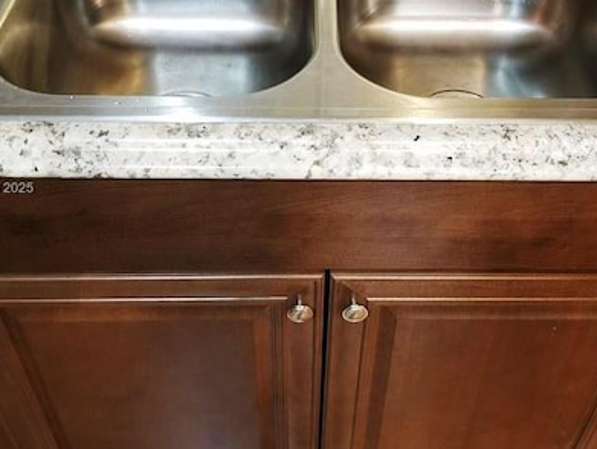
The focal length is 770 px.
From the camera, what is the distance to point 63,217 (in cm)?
78

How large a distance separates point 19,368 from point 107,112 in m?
0.41

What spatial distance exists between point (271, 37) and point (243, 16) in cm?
5

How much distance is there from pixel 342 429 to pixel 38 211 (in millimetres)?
543

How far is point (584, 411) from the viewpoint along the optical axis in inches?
41.9

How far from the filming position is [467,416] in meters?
1.07

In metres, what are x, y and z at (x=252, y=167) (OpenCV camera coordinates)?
(-0.04, -0.05, 0.71)

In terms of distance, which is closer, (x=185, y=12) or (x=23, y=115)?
(x=23, y=115)

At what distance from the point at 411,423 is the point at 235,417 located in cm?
24

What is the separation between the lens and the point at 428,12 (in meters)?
1.14

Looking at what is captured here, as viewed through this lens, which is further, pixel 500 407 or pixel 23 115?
pixel 500 407

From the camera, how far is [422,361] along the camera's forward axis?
3.19ft

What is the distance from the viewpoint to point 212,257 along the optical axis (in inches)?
32.8

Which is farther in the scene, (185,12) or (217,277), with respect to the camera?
(185,12)

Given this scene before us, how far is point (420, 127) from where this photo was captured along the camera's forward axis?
72cm

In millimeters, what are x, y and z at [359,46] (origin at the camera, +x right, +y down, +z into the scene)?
(90, -261, 1123)

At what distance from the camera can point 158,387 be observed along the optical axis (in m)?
1.02

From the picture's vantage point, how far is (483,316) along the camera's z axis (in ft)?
2.97

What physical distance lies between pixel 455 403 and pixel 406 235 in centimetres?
35

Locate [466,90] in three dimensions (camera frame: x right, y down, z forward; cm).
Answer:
(24, -19, 110)

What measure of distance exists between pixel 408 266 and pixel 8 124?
43 cm
